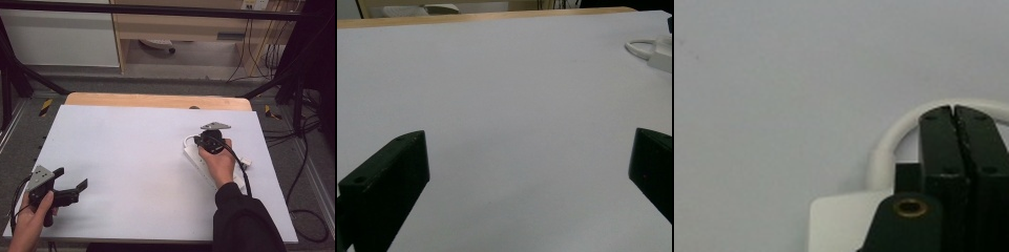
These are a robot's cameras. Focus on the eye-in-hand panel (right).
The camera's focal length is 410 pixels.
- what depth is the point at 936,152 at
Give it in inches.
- 3.3 in
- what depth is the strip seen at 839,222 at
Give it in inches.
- 5.1 in
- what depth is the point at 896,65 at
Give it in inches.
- 7.5 in
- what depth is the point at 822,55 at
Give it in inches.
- 7.9 in
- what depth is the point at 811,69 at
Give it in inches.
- 7.8 in
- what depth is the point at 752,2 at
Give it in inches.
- 9.1 in
